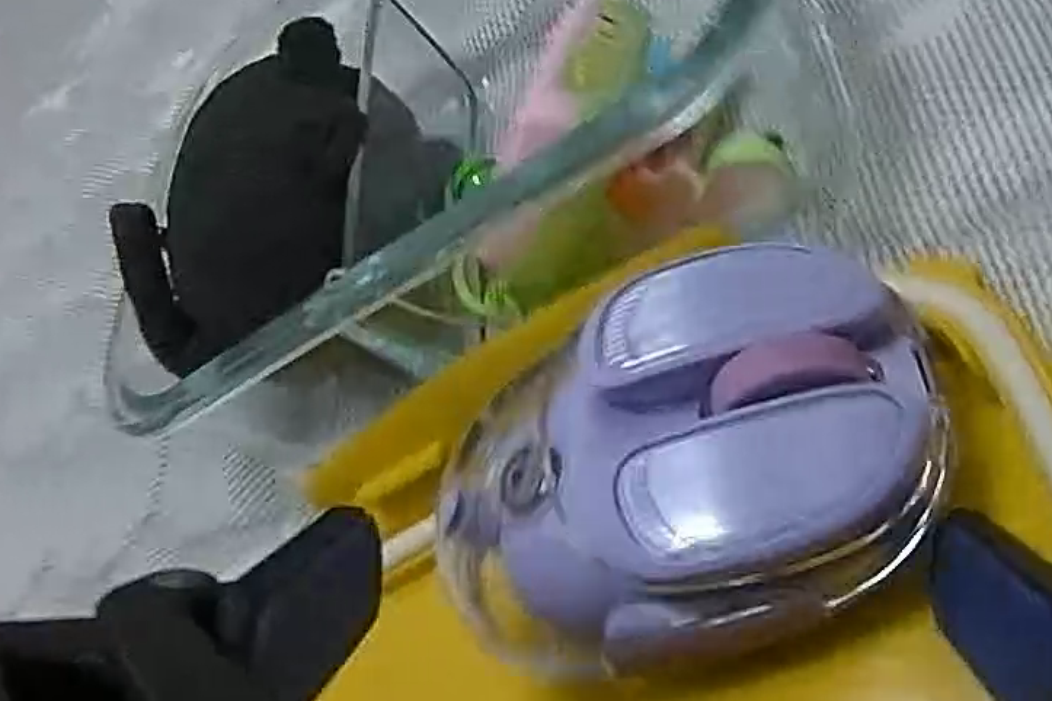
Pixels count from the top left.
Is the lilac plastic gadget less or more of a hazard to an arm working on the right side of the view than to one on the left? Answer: more
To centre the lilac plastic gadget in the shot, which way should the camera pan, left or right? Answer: right
